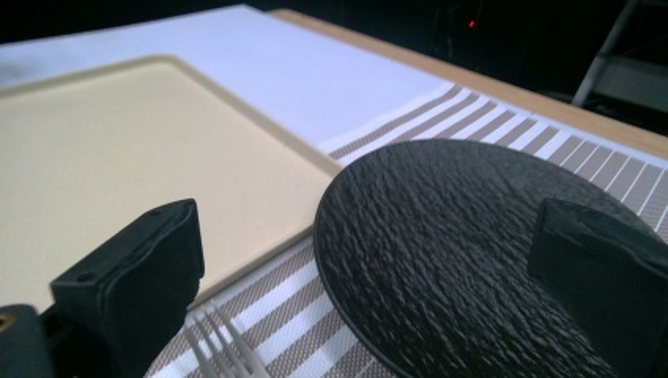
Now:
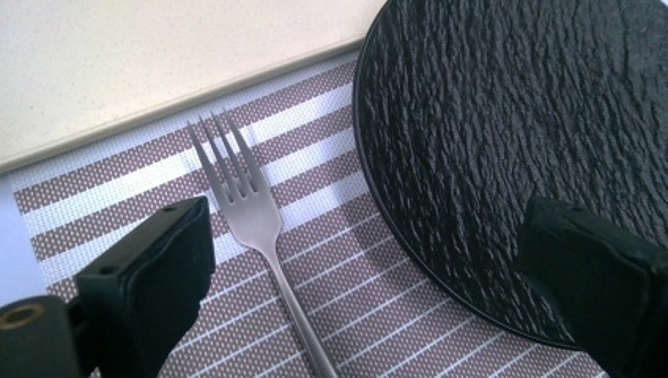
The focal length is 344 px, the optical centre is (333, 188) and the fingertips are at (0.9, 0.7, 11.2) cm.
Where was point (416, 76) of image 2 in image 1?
[362, 237]
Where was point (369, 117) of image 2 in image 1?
[334, 275]
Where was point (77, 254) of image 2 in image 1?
out of view
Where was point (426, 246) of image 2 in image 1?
[422, 369]
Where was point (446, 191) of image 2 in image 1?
[422, 317]
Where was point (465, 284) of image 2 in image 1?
out of view
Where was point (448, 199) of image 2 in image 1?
[426, 323]
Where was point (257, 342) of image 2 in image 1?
out of view
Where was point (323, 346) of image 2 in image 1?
out of view
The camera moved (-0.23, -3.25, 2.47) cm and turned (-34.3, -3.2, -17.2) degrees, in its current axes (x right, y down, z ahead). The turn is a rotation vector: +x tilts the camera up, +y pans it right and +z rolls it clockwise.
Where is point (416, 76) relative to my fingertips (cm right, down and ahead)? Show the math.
Same point in image 1: (362, 237)
Lens distortion: small
With the camera's turn undone = (362, 237) rotated by (34.3, 3.2, 17.2) degrees = (402, 33)
Shift in y = 33 - 76 = -43 px
Pixels from centre = 33 - 188 = -155 px
Depth = (focal length * move down - pixels from centre * move ahead) / shift = (344 * (-3.25) - (-155) * 2.47) / (-43) = (-1118 - (-382.85)) / (-43) = -735.15 / (-43) = 17.1 cm
Right of the camera = (x - centre x) * depth / focal length = (416 - 333) * 17.1 / 344 = 4.1 cm
Down from the camera = (y - centre y) * depth / focal length = (76 - 188) * 17.1 / 344 = -5.6 cm
From the fingertips = (right, down, depth) - fingertips = (4.1, -5.6, 17.1) - (0.9, 0.7, 11.2) = (3.2, -6.3, 5.9) cm
Between the fingers? no
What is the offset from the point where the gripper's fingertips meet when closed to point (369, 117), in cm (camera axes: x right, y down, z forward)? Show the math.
Same point in image 1: (334, 275)
Lens distortion: small
With the camera's turn undone = (334, 275) rotated by (34.3, 3.2, 17.2) degrees = (360, 65)
Shift in y = 65 - 117 = -52 px
Pixels from centre = 65 - 188 = -123 px
Depth = (focal length * move down - pixels from centre * move ahead) / shift = (344 * (-3.25) - (-123) * 2.47) / (-52) = (-1118 - (-303.81)) / (-52) = -814.19 / (-52) = 15.7 cm
Right of the camera = (x - centre x) * depth / focal length = (369 - 333) * 15.7 / 344 = 1.6 cm
Down from the camera = (y - centre y) * depth / focal length = (117 - 188) * 15.7 / 344 = -3.2 cm
From the fingertips = (right, down, depth) - fingertips = (1.6, -3.2, 15.7) - (0.9, 0.7, 11.2) = (0.7, -3.9, 4.5) cm
Between the fingers? no
